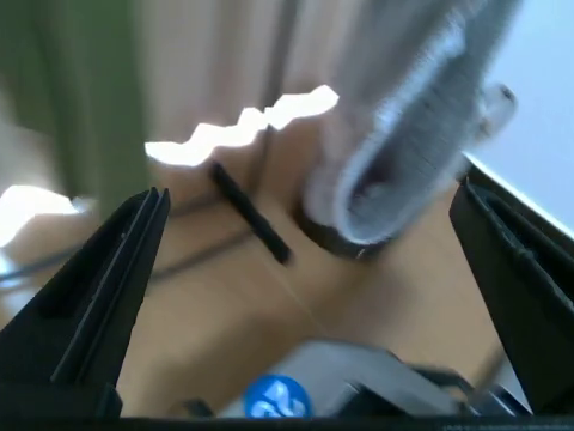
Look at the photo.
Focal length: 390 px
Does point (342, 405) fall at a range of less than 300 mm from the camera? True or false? false
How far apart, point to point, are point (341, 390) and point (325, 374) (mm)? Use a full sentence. The 3D distance between point (341, 390) and point (325, 374) comes to 32 mm.
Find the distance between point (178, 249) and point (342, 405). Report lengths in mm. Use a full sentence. The straight-line distance between point (178, 249) and point (342, 405) is 534 mm.
